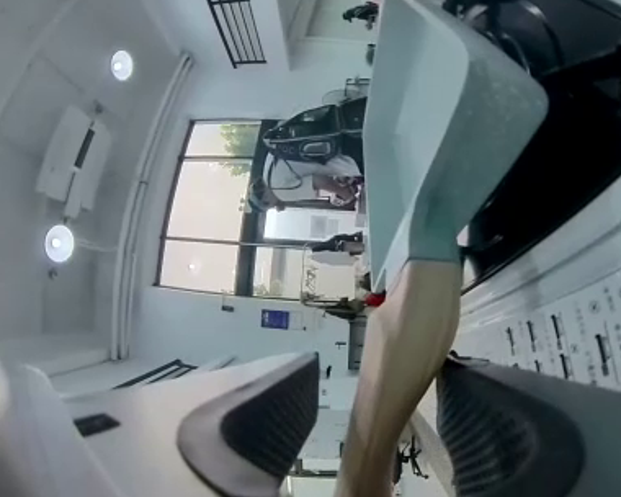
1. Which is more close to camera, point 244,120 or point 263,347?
point 263,347
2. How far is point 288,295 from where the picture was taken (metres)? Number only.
4.09
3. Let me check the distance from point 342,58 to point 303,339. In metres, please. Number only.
5.36
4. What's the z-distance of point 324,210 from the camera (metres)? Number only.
4.23
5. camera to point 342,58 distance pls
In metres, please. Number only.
4.25
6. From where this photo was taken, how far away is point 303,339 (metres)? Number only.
3.83
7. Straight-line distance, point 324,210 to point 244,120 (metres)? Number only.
2.52
